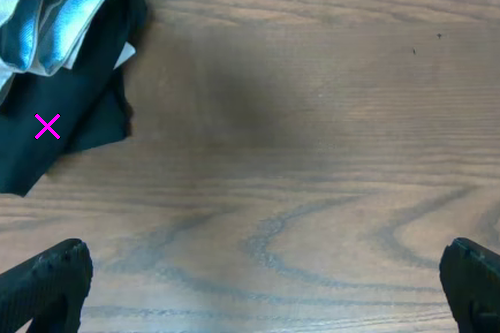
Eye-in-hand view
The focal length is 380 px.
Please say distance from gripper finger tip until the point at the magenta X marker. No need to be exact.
224 mm
